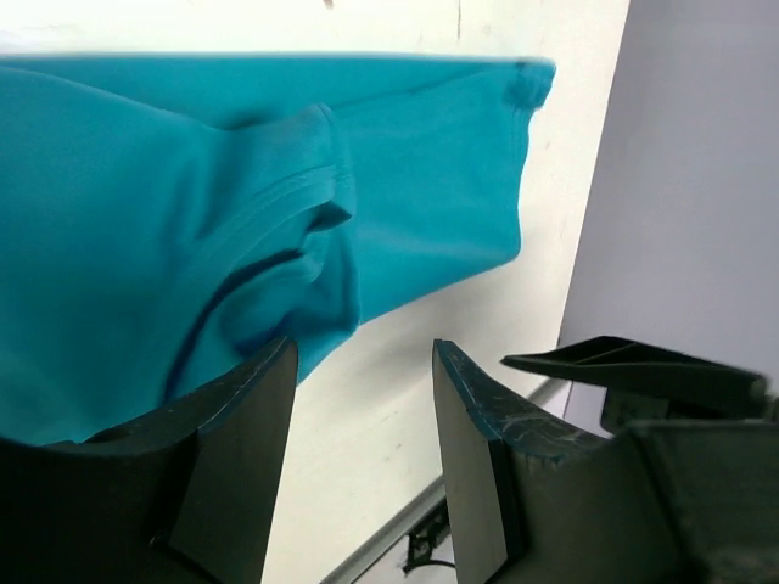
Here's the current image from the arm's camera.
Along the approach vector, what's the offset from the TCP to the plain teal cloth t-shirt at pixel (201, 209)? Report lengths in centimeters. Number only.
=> 6.0
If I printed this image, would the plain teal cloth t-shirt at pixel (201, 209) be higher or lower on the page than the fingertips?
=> higher
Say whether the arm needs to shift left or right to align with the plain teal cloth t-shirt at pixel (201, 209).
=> left
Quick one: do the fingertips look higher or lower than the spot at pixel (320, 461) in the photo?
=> higher
